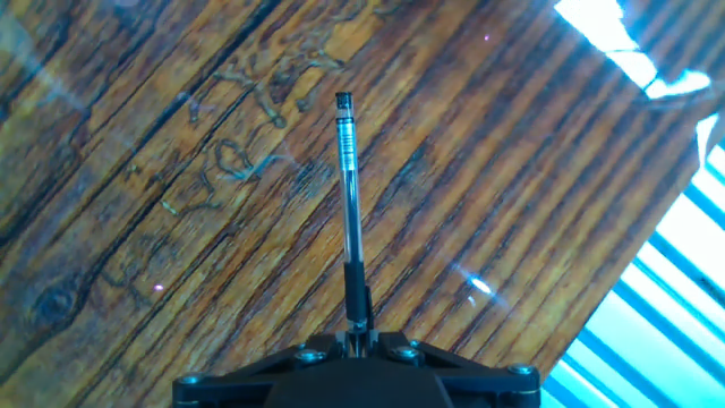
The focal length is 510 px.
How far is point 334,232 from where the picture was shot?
32.6 cm

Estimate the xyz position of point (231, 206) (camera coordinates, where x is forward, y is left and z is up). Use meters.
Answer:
(0.321, 0.084, -0.005)

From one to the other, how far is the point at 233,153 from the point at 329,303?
11.2 cm

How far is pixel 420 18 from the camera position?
0.322 meters

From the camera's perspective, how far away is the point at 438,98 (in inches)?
12.80

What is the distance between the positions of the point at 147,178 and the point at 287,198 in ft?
0.281

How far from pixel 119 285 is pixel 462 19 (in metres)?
0.271

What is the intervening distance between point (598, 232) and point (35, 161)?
356 mm

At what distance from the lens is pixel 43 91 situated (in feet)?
1.015

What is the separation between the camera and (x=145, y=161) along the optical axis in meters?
0.315

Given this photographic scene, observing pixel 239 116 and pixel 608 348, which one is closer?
pixel 239 116

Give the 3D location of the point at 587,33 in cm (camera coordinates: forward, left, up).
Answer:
(32.9, -14.1, 10.6)

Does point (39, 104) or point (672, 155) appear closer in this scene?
point (39, 104)

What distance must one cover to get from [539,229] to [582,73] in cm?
10.4

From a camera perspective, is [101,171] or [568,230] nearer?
[101,171]

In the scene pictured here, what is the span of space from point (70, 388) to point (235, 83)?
8.49 inches

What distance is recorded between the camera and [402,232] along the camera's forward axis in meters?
0.328

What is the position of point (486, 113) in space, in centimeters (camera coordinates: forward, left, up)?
(32.7, -7.7, 5.5)

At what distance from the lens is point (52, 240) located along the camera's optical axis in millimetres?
315

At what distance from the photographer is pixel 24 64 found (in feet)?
1.009

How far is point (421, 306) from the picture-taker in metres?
0.332
